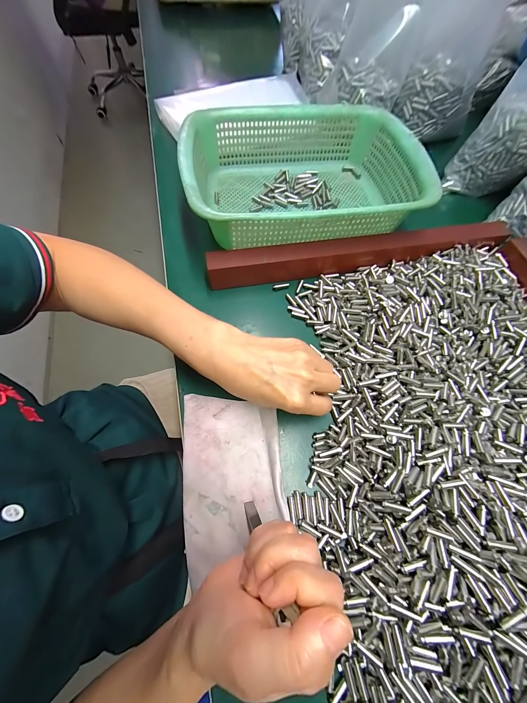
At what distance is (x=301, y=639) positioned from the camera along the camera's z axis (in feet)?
0.37

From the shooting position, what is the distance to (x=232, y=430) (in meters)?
0.25

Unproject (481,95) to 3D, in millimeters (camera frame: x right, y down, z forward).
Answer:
(432, -507, 507)

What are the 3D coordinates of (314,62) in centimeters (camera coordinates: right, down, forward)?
(9.6, -54.0, 47.8)

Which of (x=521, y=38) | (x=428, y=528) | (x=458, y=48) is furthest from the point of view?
(x=521, y=38)

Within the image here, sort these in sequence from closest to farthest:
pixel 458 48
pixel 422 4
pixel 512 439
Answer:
1. pixel 512 439
2. pixel 422 4
3. pixel 458 48

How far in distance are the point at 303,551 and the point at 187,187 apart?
332 mm

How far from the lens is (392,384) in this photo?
247 millimetres

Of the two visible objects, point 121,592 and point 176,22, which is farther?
point 176,22

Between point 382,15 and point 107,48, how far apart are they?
2181 mm

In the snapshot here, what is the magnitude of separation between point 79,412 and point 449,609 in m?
0.42

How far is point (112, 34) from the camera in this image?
1.50 meters

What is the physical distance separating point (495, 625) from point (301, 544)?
0.510 ft

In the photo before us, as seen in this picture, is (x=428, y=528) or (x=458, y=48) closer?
(x=428, y=528)

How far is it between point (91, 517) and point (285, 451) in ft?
0.57

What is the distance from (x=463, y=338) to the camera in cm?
28.7

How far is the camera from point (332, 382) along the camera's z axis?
0.739 feet

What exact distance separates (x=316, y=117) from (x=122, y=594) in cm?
65.2

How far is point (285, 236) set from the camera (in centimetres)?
31.0

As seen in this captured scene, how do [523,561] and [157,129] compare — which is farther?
[157,129]

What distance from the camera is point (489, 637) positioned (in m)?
0.17

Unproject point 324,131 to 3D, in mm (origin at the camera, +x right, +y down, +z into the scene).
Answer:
(92, -330, 385)

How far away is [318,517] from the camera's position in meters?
0.22
